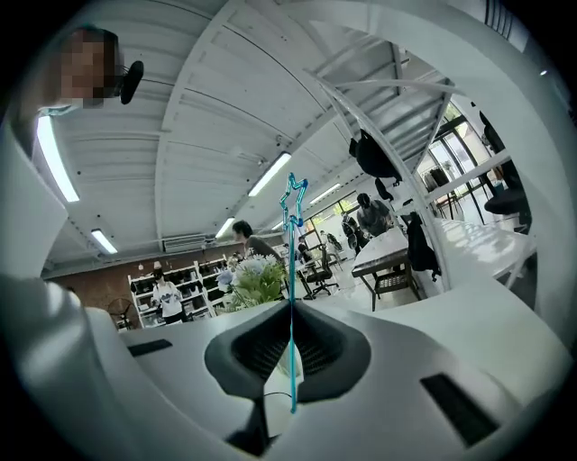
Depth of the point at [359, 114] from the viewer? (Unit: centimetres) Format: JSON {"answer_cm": 45}
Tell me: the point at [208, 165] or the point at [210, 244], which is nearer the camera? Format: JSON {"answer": "point at [208, 165]"}
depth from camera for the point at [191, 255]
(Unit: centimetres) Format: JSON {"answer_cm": 426}
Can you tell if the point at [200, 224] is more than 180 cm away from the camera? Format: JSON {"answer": true}
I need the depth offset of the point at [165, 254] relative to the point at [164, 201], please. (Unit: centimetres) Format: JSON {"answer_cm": 139}
